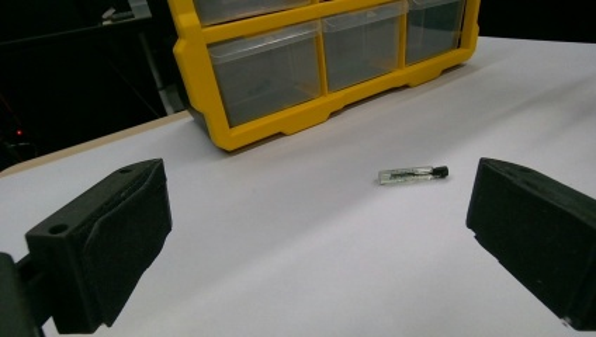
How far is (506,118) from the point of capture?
30.9 centimetres

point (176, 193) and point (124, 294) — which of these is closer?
point (124, 294)

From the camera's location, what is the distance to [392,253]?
0.186 metres

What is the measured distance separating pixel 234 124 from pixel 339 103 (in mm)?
125

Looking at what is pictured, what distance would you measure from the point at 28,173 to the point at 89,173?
84 millimetres

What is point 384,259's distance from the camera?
0.184 m

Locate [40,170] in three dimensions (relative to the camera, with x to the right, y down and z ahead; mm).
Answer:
(-295, 2, 345)

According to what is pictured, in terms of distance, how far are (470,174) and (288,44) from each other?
7.98 inches

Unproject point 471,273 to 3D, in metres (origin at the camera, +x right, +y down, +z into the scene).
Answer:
(0.096, 0.058, 0.168)

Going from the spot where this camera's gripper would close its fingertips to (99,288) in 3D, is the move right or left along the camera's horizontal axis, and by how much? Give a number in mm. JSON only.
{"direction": "left", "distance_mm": 51}

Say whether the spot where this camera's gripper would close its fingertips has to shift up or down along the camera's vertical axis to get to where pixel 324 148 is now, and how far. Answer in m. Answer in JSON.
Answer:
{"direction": "up", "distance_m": 0.028}

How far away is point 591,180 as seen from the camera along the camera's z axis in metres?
0.219

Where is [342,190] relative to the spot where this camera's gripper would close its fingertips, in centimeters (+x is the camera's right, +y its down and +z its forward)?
(2.6, 1.0, 13.1)

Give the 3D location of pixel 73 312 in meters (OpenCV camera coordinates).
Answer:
(-0.046, 0.029, 0.061)

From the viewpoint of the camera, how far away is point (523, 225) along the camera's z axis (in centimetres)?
7.5

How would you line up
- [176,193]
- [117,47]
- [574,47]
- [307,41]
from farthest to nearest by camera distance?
1. [117,47]
2. [574,47]
3. [307,41]
4. [176,193]

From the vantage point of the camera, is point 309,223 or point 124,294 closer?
point 124,294

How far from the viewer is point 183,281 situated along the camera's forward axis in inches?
7.40

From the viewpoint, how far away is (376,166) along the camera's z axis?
10.52 inches

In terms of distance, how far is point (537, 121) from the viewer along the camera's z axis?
297 millimetres

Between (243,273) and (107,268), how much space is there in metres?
0.130

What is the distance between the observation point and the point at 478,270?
0.556 ft

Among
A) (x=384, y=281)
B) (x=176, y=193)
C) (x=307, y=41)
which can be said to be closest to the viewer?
(x=384, y=281)

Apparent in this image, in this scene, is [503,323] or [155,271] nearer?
[503,323]

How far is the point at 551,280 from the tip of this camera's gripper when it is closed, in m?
0.068

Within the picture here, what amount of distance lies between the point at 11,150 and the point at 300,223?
1.802m
